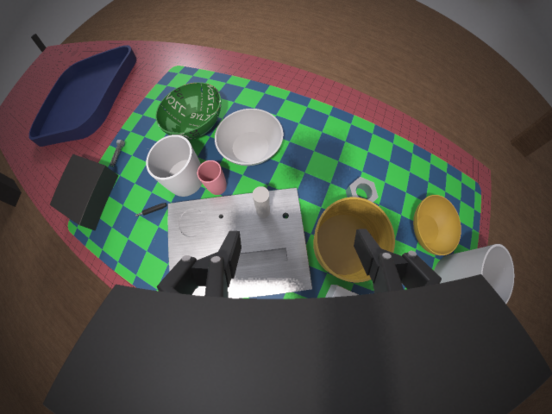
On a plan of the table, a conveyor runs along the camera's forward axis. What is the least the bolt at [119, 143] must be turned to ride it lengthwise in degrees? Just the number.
5
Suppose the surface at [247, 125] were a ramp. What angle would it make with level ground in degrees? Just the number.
55
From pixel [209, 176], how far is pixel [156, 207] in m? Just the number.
0.091
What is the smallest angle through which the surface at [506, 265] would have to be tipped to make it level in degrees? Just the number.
90
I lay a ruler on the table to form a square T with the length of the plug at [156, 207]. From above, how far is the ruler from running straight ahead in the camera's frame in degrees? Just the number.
19
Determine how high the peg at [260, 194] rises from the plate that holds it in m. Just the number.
0.065
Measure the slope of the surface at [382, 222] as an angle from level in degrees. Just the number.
83
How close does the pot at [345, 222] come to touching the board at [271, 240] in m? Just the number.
0.009
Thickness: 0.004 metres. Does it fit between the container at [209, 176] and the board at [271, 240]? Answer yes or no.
Yes.
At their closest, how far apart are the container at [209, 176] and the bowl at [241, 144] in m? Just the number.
0.014
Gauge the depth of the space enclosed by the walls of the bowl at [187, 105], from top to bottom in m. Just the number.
0.047
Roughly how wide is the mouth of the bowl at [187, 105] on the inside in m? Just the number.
0.102
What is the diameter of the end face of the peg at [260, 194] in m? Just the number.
0.017
